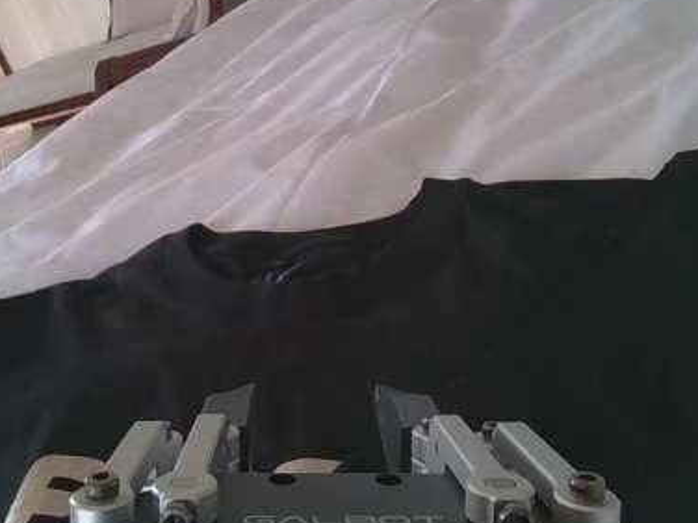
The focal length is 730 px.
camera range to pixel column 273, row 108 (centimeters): 71.5
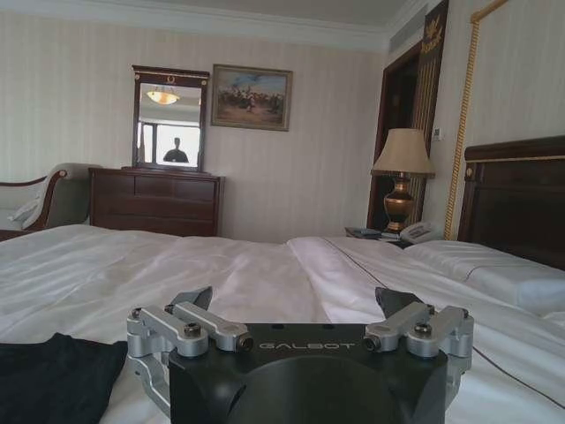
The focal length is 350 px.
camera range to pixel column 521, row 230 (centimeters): 157.3
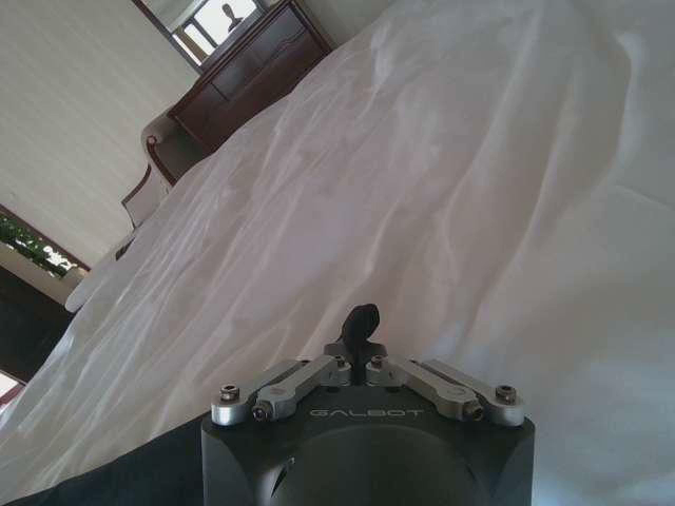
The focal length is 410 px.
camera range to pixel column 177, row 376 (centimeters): 39.7
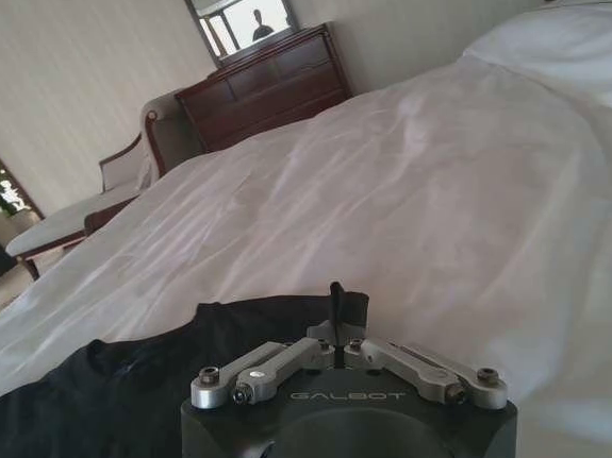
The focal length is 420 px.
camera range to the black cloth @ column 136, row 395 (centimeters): 41.2
